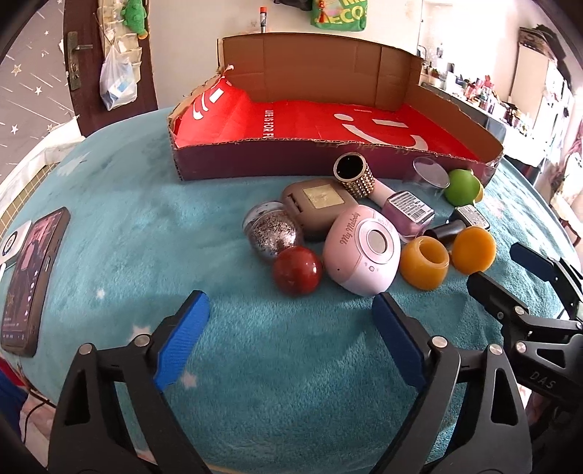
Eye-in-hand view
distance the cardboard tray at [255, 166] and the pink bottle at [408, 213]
12.7 cm

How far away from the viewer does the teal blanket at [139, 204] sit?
16.9 cm

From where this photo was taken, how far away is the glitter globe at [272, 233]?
12.3 cm

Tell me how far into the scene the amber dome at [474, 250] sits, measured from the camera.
11.9 cm

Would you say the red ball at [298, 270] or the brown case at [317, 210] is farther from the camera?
The brown case

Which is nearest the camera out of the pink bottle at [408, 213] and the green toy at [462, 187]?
The pink bottle

